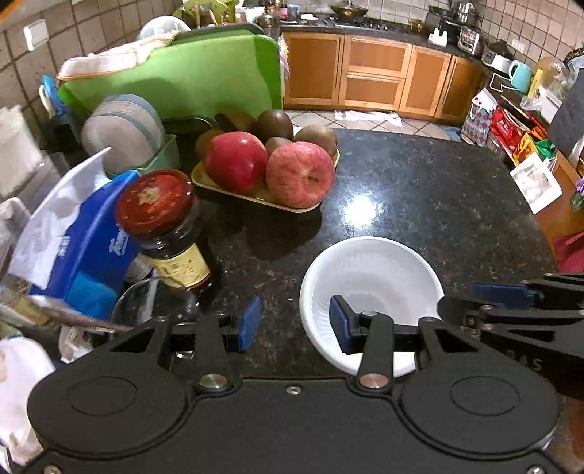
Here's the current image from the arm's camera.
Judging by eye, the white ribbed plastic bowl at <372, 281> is 0.245 metres from the camera.
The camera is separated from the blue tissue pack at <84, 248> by 0.168 metres.
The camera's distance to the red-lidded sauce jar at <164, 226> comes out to 0.163 metres.
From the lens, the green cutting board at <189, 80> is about 0.337 metres away.
